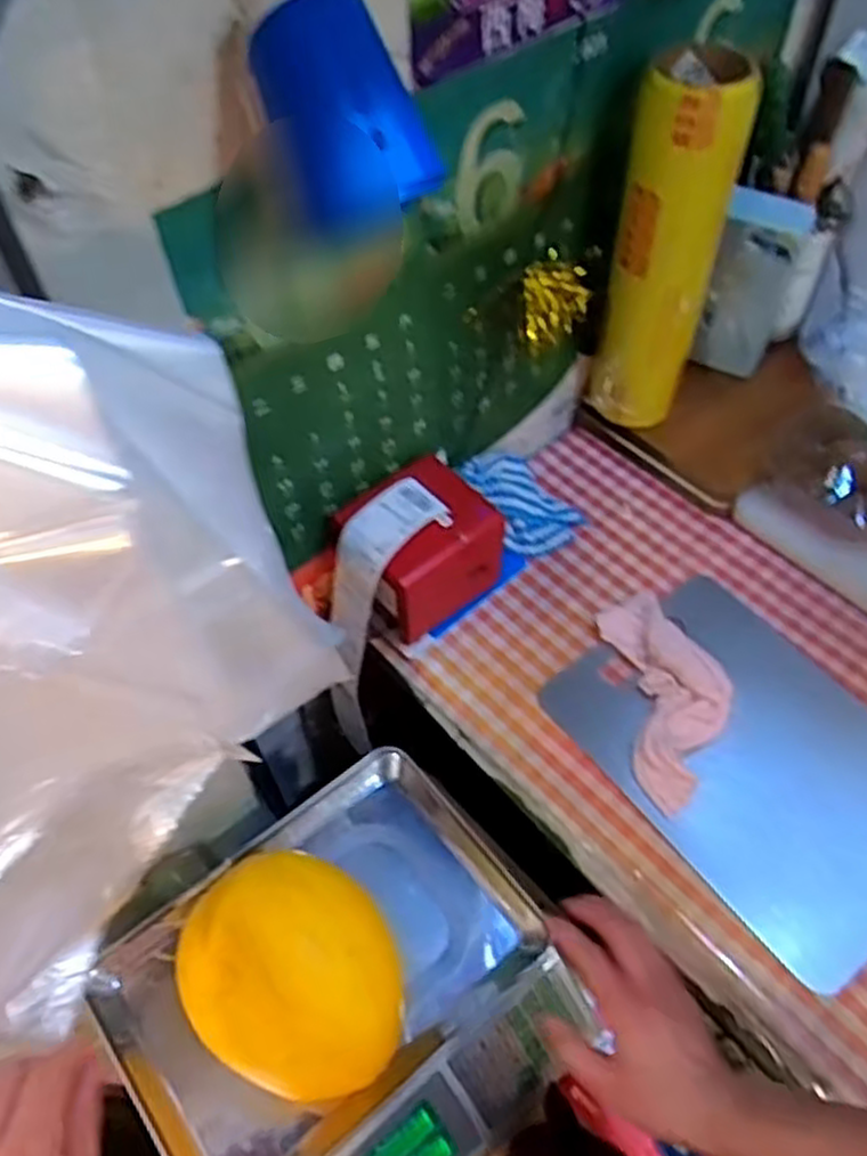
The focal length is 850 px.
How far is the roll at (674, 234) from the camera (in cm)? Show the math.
Edges: (712, 42), (617, 425)
Real size ≈ 39.7 cm
Size in the image = √((712 - 617)² + (425 - 42)²) = 395 px
Distance from the camera = focal length × real size / size in the image = 850 × 39.7 / 395 = 85.4 cm
